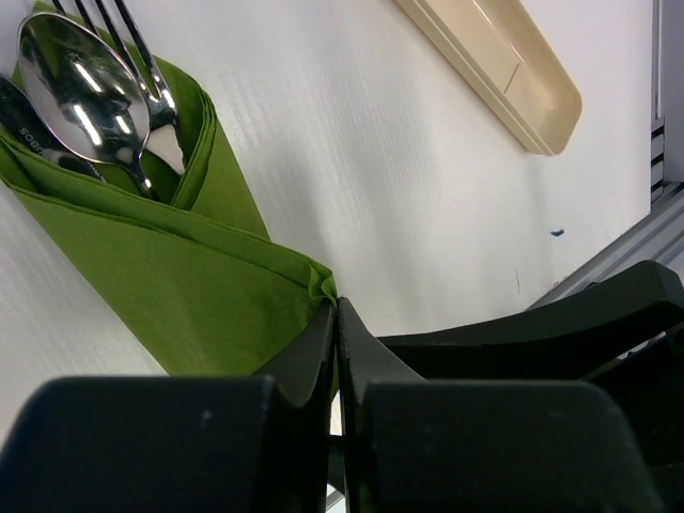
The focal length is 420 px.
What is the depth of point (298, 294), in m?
0.15
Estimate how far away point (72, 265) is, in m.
0.17
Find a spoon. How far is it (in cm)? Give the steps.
Pixel: (83, 93)
Opposite edges: (56, 136), (132, 75)
Apparent span = √((132 − 56)² + (136 − 75)²) = 97 px
Physical span ≈ 3.5 cm
Depth = focal length × physical span ÷ apparent span = 420 × 3.5 ÷ 97 = 15.2 cm
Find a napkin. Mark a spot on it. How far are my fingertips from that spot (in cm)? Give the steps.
Where the fingertips would meet: pixel (333, 310), depth ≈ 14.9 cm
Napkin: pixel (186, 266), depth ≈ 15.6 cm
Forward = object depth − fingertip depth = 15.6 − 14.9 = 0.7 cm
Right of the fingertips ≈ -5.5 cm
Down from the fingertips ≈ -1.5 cm
Total distance = √(forward² + right² + down²) = √(0.7² + (-5.5)² + (-1.5)²) = 5.7 cm
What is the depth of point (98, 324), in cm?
17.9
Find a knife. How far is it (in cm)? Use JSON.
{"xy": [19, 118], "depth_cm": 14.8}
